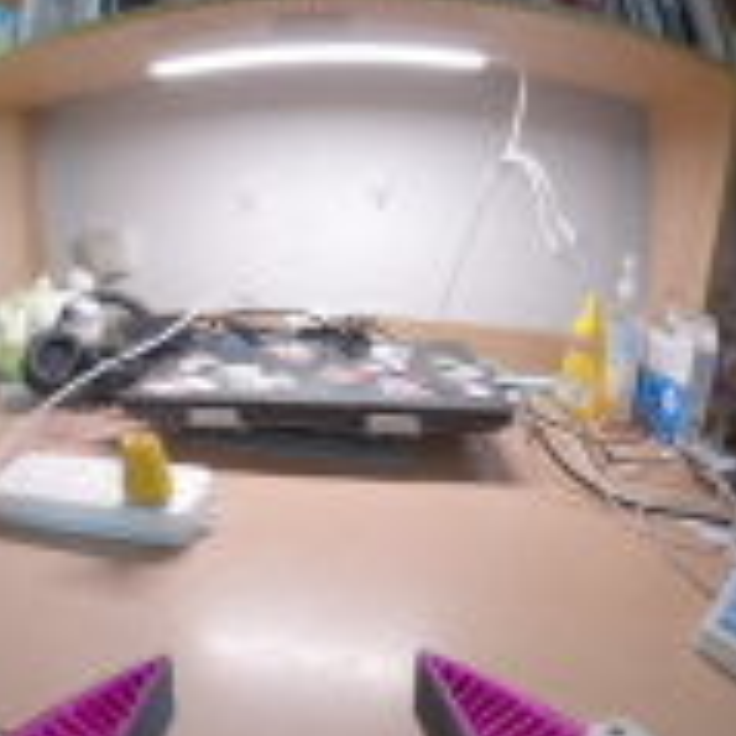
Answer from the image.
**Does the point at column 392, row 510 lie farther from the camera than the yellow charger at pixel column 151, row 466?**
yes

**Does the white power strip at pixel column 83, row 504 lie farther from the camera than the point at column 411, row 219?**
no

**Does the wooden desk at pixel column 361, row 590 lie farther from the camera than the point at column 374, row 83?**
no

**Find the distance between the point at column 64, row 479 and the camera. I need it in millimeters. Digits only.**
357

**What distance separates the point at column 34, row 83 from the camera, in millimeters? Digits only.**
564

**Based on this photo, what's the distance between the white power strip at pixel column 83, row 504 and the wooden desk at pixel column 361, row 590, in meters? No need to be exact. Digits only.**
0.20

